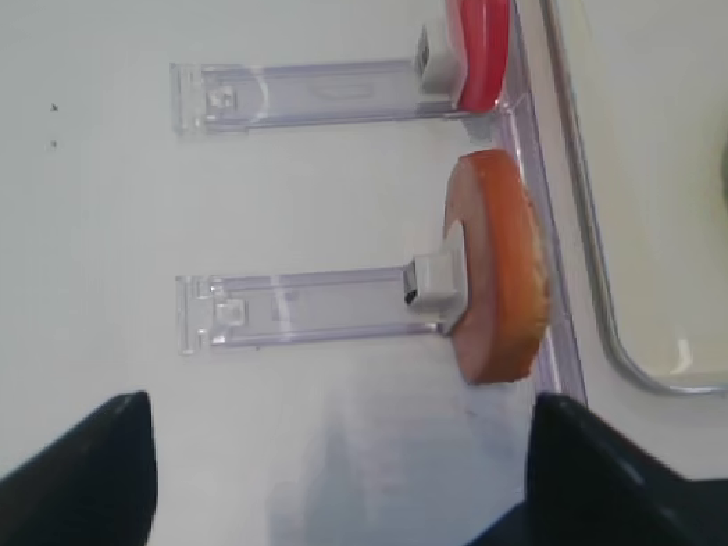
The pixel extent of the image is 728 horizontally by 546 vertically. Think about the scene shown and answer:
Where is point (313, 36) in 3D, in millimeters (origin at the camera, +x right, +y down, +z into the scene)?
(-27, -128, 366)

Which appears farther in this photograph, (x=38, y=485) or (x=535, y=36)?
(x=535, y=36)

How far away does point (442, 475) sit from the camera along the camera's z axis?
30.7 centimetres

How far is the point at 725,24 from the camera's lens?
1.248 feet

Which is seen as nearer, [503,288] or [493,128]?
[503,288]

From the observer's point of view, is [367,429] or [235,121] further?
[235,121]

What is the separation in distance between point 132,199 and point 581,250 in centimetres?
22.4

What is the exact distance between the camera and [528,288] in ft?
0.77

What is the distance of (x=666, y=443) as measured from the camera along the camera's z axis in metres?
0.32

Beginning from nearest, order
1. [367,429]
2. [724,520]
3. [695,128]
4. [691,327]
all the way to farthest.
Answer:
[724,520]
[367,429]
[691,327]
[695,128]

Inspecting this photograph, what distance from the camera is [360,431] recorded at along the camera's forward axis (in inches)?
12.22

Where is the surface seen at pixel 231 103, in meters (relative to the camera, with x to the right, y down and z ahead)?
(-0.069, -0.089, 0.353)

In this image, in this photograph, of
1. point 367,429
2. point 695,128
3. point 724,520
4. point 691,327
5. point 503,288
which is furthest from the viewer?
point 695,128

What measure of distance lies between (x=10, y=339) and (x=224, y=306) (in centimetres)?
9.9

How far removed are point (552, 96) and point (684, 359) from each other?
147 mm

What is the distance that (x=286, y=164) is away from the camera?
34.6 centimetres

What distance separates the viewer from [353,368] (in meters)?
0.32

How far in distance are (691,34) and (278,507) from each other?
12.85 inches

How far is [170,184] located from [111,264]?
0.05m

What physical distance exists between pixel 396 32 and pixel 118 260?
0.623ft

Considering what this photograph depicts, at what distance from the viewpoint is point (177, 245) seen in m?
0.33

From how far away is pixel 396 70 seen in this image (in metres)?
0.36

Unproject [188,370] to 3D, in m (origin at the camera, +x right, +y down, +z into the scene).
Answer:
(-0.081, 0.045, 0.313)
